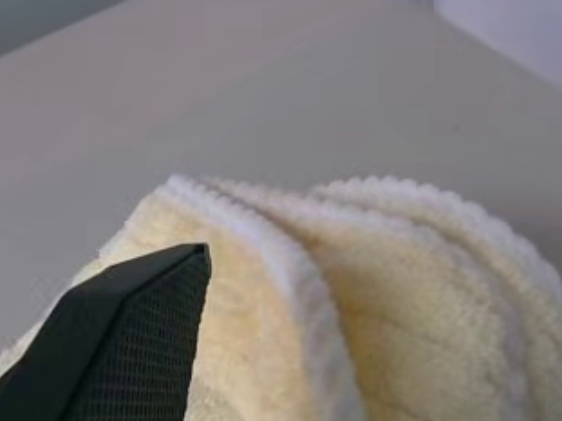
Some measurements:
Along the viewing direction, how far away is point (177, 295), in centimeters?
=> approximately 9.4cm
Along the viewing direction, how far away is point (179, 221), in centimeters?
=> approximately 16.1cm
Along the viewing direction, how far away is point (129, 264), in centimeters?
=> approximately 9.5cm
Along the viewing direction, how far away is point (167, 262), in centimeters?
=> approximately 9.5cm
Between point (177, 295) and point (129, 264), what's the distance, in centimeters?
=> approximately 0.8cm
